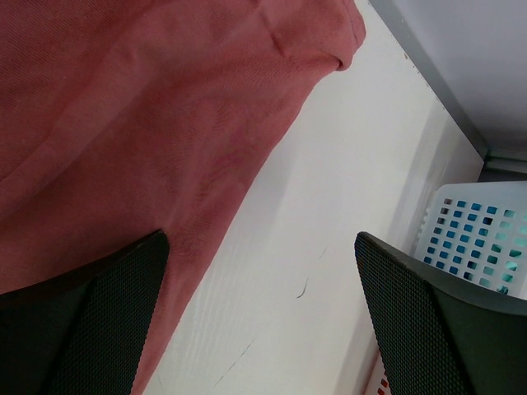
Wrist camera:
<question>Work out how far the cloth at x=146, y=109 is from the camera's viewpoint. Report lengths in inches.</question>
<answer>4.7 in.</answer>
<question>Left or right: which way must the jaws travel to line up with the cloth at x=146, y=109?</question>
<answer>Left.</answer>
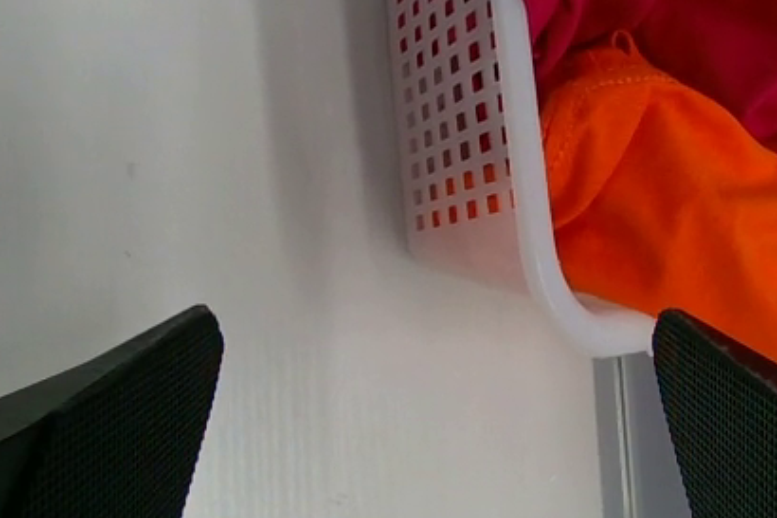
<question>Work out how far the perforated plastic tub at x=472, y=167 is from the camera's viewpoint. Report lengths in inches.</question>
<answer>10.1 in.</answer>
<question>Left or right: which way must the jaws travel to line up with the perforated plastic tub at x=472, y=167?</question>
<answer>Right.</answer>
